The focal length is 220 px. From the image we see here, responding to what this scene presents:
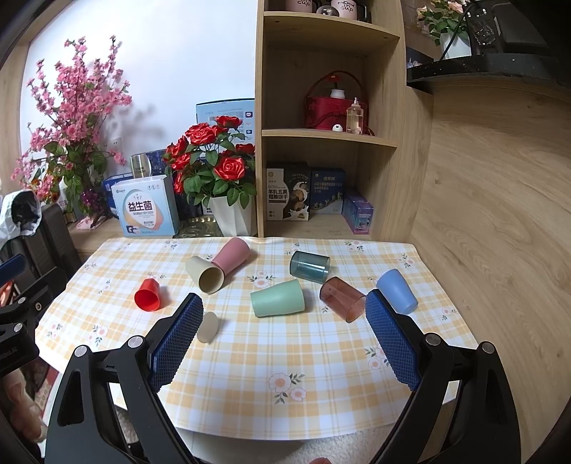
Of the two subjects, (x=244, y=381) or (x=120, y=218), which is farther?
(x=120, y=218)

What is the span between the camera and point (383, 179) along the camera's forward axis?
67.9 centimetres

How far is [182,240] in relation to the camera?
0.719m

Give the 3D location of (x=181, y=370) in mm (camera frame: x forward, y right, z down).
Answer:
(322, -184, 244)

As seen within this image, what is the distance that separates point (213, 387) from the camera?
11.91 inches

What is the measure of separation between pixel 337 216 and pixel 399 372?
0.924 metres

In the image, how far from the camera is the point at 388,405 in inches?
10.26

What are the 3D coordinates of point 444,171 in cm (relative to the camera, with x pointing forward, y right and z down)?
(49.8, 47.9, -19.5)

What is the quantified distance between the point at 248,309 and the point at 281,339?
10.8 cm

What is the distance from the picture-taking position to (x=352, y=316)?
1.411 feet

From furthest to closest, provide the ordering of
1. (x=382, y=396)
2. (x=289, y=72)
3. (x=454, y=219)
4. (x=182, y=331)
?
(x=289, y=72), (x=454, y=219), (x=382, y=396), (x=182, y=331)

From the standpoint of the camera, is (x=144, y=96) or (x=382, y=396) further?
(x=144, y=96)

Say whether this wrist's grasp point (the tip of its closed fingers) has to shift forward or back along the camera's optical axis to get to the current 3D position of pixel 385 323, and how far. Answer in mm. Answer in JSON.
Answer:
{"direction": "back", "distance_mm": 42}

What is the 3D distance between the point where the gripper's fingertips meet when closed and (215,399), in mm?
299

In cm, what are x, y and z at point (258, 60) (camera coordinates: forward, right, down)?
(44.0, -6.1, -46.8)

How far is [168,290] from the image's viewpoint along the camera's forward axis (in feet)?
1.665

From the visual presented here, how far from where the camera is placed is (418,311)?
0.449 metres

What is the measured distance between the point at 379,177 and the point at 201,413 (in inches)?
32.18

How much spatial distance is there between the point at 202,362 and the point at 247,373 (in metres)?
0.089

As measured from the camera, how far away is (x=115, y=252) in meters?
0.645

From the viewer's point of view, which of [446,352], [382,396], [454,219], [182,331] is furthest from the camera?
[454,219]

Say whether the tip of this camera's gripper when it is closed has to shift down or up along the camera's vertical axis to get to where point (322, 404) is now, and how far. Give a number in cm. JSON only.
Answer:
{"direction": "down", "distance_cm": 23.6}

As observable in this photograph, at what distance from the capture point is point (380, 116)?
630mm

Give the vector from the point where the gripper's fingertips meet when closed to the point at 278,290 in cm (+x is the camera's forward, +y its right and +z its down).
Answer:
(31.1, -0.8, 7.0)

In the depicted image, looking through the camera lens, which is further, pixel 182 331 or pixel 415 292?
pixel 415 292

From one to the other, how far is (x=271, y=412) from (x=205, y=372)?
138mm
